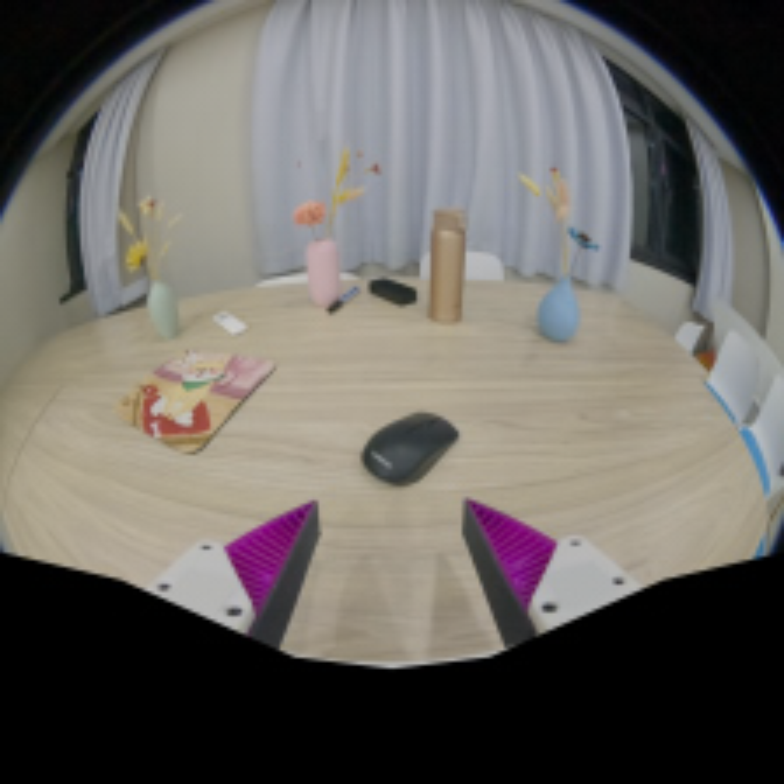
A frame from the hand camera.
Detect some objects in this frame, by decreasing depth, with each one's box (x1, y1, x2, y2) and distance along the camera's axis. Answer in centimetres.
white chair: [420, 252, 504, 280], 114.5 cm
black case: [368, 280, 416, 304], 64.1 cm
white card: [214, 312, 248, 336], 58.8 cm
dried flower: [294, 200, 326, 228], 51.2 cm
light green vase: [147, 280, 178, 340], 49.8 cm
blue vase: [539, 276, 581, 343], 48.1 cm
brown bottle: [427, 210, 466, 322], 46.3 cm
colorful mouse pad: [119, 350, 276, 455], 38.0 cm
black computer mouse: [360, 413, 458, 486], 27.8 cm
white card: [147, 539, 256, 634], 6.9 cm

